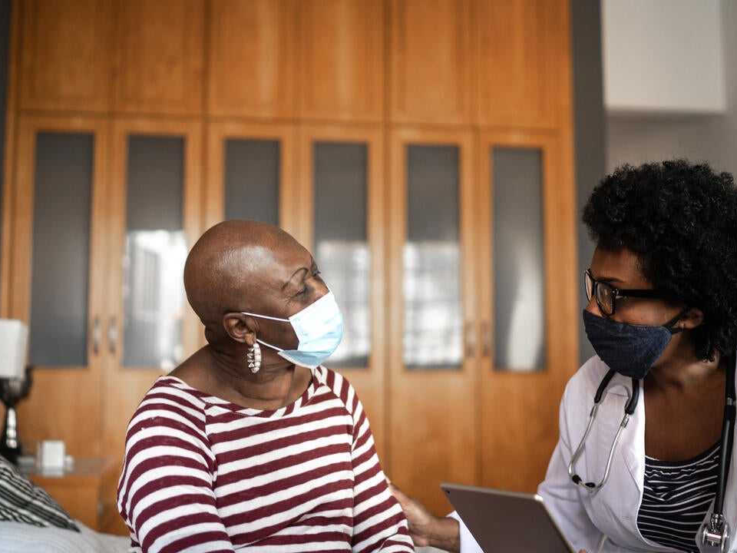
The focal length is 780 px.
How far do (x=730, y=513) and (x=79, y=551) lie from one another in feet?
4.28

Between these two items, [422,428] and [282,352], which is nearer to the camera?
[282,352]

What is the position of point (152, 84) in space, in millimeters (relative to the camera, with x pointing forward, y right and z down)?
(3853, -1082, -964)

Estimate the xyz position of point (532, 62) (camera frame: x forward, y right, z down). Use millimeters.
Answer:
(4184, 867, -1134)

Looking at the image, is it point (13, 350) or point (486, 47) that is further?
point (486, 47)

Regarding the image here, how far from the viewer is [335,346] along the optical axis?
4.63 feet

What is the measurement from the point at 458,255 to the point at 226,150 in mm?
1302

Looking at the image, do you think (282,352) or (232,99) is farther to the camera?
(232,99)

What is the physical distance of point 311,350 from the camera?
1372mm

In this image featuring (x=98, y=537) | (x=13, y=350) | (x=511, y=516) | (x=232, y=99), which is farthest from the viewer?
(x=232, y=99)

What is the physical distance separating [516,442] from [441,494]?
0.47m

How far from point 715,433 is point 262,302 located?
921 millimetres

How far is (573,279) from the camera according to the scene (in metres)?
4.09

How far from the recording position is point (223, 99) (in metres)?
3.90

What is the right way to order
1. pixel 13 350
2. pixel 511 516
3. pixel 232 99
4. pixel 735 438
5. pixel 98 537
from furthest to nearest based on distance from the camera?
pixel 232 99 > pixel 13 350 > pixel 98 537 > pixel 735 438 > pixel 511 516

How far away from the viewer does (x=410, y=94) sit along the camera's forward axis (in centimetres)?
406

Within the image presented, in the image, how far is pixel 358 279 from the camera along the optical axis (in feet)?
13.0

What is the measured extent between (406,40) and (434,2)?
26 cm

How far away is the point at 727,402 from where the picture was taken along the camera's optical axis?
148 centimetres

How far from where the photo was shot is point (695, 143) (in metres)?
4.82

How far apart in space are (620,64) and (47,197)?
3.22m

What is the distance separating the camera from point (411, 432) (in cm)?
393

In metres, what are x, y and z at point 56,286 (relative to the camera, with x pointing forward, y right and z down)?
(3.73, -1.52, 0.05)
